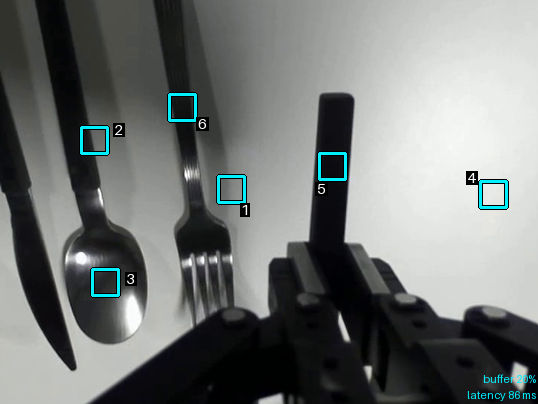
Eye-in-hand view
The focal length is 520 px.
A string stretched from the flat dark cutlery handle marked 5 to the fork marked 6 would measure 0.093 meters.
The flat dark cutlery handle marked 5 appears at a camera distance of 0.159 meters.
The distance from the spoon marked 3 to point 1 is 0.075 meters.
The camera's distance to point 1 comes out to 0.244 meters.
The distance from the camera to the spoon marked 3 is 0.239 meters.
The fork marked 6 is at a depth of 0.226 meters.
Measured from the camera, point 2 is 0.229 meters away.
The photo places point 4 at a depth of 0.255 meters.
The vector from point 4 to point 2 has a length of 0.188 meters.
